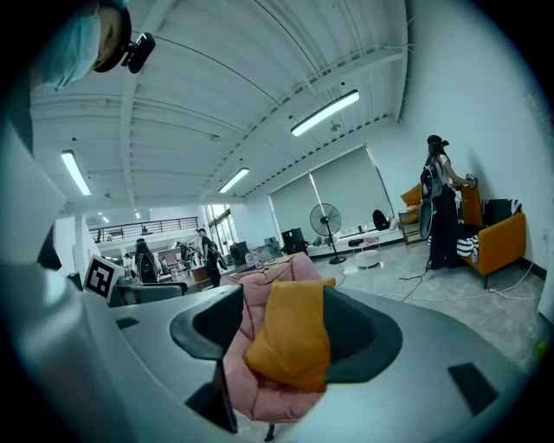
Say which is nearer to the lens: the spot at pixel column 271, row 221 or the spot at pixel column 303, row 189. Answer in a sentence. Between the spot at pixel column 271, row 221 and the spot at pixel column 303, row 189, the one closer to the camera is the spot at pixel column 303, row 189.
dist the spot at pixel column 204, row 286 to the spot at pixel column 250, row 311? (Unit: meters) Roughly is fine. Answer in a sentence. The straight-line distance between the spot at pixel column 204, row 286 and the spot at pixel column 250, row 311 is 3.3 m.
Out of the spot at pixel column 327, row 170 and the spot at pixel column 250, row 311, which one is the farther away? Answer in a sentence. Seen from the camera, of the spot at pixel column 327, row 170 and the spot at pixel column 250, row 311 the further one is the spot at pixel column 327, row 170.
